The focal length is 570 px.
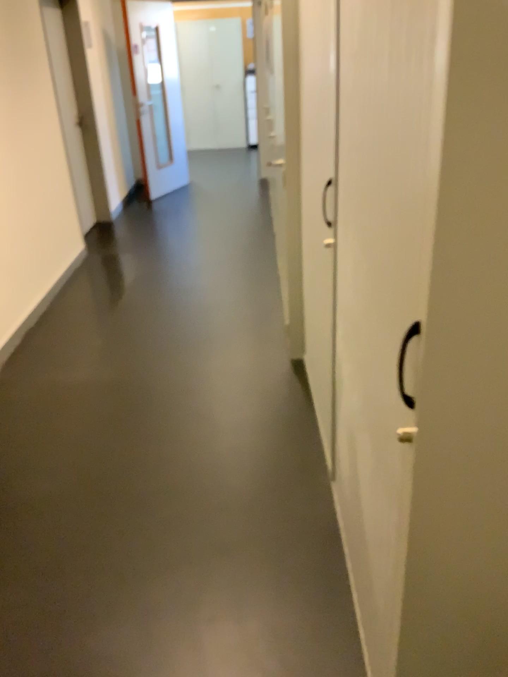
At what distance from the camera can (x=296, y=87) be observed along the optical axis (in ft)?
6.88

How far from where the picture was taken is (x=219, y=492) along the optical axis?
2201 millimetres

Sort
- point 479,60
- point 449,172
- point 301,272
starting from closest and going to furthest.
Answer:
1. point 479,60
2. point 449,172
3. point 301,272

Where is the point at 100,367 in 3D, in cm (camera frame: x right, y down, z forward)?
(-83, 20, 313)

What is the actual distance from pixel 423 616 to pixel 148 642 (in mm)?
933

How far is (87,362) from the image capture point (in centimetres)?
319

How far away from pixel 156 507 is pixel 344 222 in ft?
4.30

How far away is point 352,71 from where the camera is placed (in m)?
1.26

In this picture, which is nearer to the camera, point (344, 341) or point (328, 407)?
point (344, 341)

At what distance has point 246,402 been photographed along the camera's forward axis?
2756mm

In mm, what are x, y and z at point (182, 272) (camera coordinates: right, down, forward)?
(-543, -454, 4430)

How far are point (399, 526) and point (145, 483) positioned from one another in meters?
1.40

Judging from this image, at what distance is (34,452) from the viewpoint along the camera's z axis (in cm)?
249

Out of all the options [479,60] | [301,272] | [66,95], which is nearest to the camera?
[479,60]

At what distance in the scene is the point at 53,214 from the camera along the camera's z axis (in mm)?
4137

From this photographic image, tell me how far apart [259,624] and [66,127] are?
4007 mm

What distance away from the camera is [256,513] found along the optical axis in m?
2.09

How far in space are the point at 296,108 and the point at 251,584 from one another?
1.68 m

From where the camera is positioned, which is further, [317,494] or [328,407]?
[317,494]

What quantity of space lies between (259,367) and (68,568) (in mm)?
1434

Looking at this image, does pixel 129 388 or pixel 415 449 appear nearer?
pixel 415 449

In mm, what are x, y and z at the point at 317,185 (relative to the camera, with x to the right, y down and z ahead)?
(266, -600, 2357)

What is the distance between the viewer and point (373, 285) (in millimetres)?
1146
